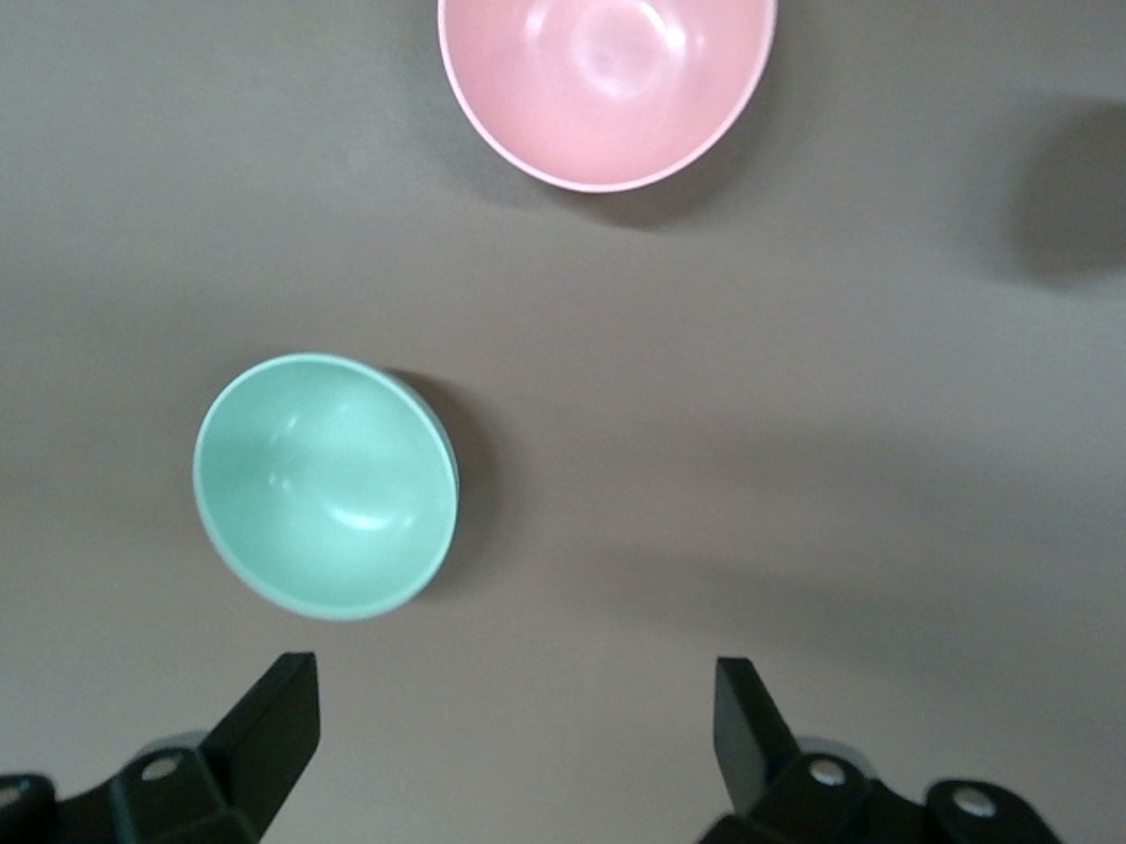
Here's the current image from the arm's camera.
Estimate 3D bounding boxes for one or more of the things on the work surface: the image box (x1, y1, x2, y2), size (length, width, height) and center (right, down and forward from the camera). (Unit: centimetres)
mint green bowl: [194, 353, 457, 621], [13.3, 12.8, 5.0], [-12.1, 3.0, 36.5] cm

